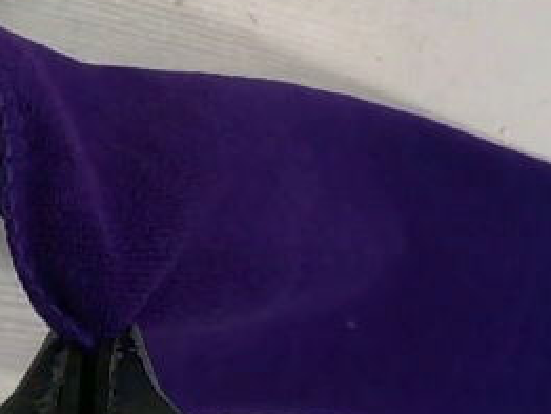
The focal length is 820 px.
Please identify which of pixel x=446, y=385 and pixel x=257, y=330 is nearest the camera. pixel x=257, y=330
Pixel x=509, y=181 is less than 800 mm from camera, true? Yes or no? Yes.
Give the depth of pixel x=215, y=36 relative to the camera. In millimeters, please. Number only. 345
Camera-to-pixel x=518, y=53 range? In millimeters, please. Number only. 412
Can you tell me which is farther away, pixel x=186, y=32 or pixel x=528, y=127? pixel x=528, y=127
